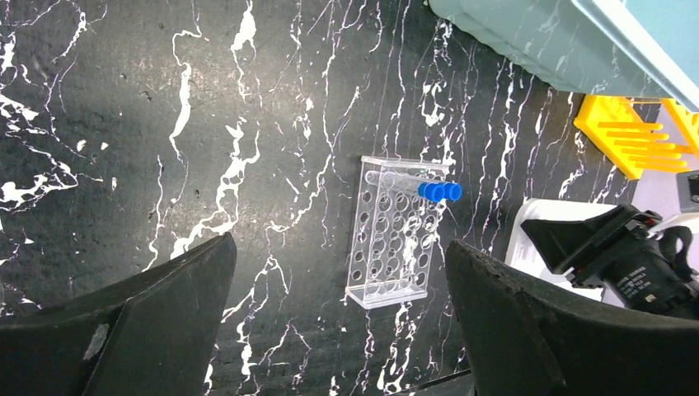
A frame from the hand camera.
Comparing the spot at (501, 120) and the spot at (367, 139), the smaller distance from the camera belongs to the spot at (367, 139).
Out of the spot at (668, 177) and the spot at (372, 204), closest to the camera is the spot at (372, 204).
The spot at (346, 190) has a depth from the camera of 31.9 cm.
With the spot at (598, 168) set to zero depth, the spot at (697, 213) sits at -23.4 cm.
